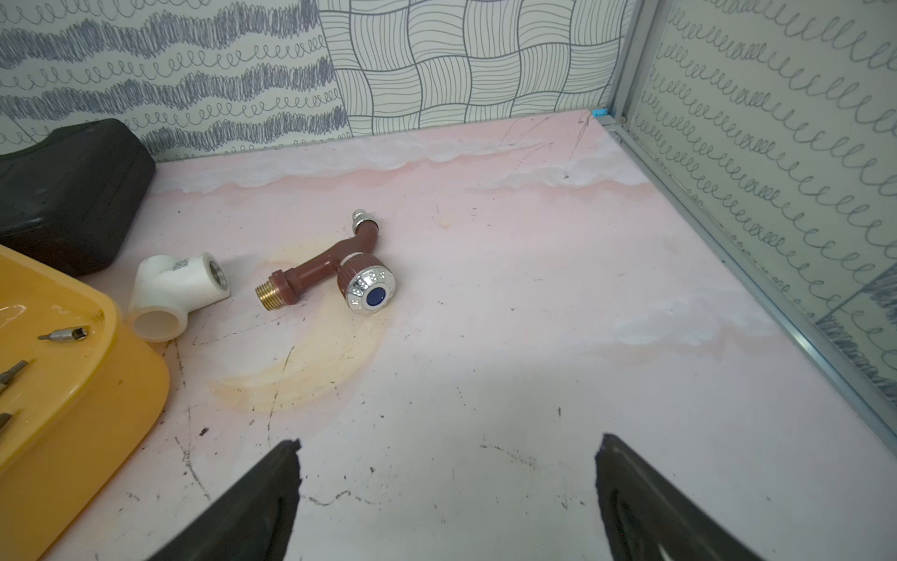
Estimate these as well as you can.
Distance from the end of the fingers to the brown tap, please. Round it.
0.15 m
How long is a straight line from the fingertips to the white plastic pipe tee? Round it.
0.25 m
